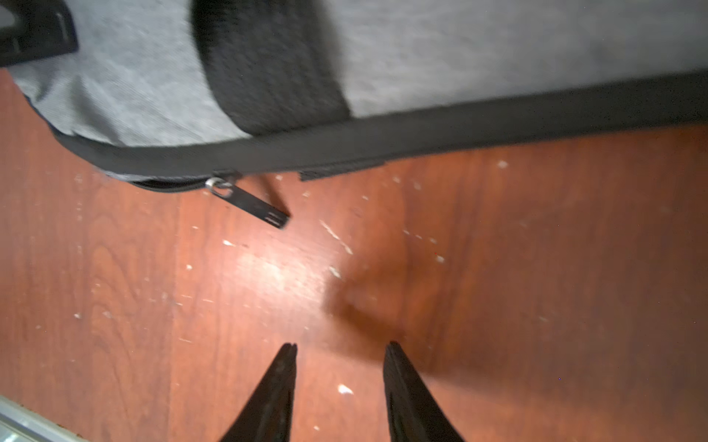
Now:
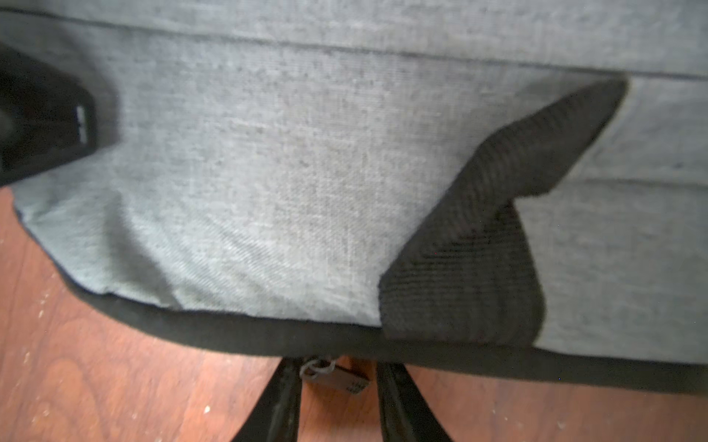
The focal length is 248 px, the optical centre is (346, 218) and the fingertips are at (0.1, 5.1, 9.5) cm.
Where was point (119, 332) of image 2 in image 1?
[124, 220]
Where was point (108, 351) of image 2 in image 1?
[122, 236]
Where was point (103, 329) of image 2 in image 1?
[115, 221]
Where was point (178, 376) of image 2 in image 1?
[166, 245]
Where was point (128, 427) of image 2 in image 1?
[145, 287]
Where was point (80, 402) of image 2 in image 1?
[114, 274]
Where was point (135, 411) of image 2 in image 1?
[147, 275]
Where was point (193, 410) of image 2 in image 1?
[181, 269]
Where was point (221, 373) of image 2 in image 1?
[192, 237]
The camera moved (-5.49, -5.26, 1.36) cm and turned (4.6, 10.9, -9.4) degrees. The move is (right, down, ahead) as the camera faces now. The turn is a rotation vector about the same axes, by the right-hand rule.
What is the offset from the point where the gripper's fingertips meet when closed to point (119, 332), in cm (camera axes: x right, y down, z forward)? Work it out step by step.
Same point in image 1: (124, 220)
Lens distortion: small
With the camera's turn undone = (124, 220) rotated by (-4.6, -10.9, 9.4) degrees = (23, 194)
Parallax in y = 194 − 332 = -138 px
Pixels from centre = 194 − 218 = -24 px
Depth = (focal length × move down − pixels from centre × move ahead) / parallax = (248 × (-5.26) − (-24) × 1.36) / (-138) = (-1304.48 − (-32.64)) / (-138) = -1271.84 / (-138) = 9.2 cm
Right of the camera ≈ -8.4 cm
Down from the camera ≈ 4.0 cm
From the fingertips = (right, down, depth) − fingertips = (-8.4, 4.0, 9.2) − (0.1, 5.1, 9.5) = (-8.5, -1.1, -0.3) cm
If I closed now, would that point be between the fingertips? no
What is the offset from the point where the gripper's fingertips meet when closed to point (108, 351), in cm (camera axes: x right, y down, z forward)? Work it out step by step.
Same point in image 1: (122, 236)
Lens distortion: small
With the camera's turn undone = (122, 236) rotated by (-4.6, -10.9, 9.4) degrees = (14, 212)
Parallax in y = 212 − 351 = -139 px
Pixels from centre = 212 − 218 = -6 px
Depth = (focal length × move down − pixels from centre × move ahead) / parallax = (248 × (-5.26) − (-6) × 1.36) / (-139) = (-1304.48 − (-8.16)) / (-139) = -1296.32 / (-139) = 9.3 cm
Right of the camera ≈ -8.9 cm
Down from the camera ≈ 4.7 cm
From the fingertips = (right, down, depth) − fingertips = (-8.9, 4.7, 9.3) − (0.1, 5.1, 9.5) = (-9.0, -0.4, -0.2) cm
If I closed now, would that point be between the fingertips? no
